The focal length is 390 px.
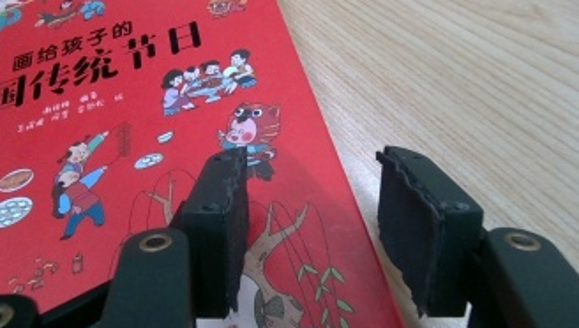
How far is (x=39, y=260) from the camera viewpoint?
117mm

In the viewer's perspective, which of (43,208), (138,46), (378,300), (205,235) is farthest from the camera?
(138,46)

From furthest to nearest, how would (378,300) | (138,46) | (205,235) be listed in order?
(138,46)
(378,300)
(205,235)

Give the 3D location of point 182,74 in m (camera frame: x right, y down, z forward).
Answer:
(-0.041, -0.034, 0.144)

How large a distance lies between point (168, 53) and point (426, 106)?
10.0 centimetres

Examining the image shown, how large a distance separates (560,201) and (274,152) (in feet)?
0.286

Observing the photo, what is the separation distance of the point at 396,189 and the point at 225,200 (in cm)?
3.6

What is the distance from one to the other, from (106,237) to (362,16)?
5.08 inches

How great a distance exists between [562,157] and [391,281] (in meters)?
0.070

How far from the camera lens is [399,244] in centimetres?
8.4

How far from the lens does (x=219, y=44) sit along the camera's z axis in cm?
14.9

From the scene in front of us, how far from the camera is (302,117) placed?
0.420 ft

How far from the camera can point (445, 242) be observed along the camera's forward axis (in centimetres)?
6.7

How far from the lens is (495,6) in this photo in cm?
15.3

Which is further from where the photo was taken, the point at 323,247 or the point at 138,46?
the point at 138,46

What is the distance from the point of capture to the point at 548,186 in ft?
0.386

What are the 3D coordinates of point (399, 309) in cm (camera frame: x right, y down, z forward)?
(3.0, 4.0, 10.7)

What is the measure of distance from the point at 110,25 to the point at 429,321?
16.5cm

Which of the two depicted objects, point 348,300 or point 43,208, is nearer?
point 348,300

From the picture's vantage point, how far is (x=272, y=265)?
10.7cm

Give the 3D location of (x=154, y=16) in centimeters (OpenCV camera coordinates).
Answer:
(-5.8, -6.3, 16.2)

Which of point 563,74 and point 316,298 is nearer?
point 316,298

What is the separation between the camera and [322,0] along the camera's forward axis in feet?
0.552
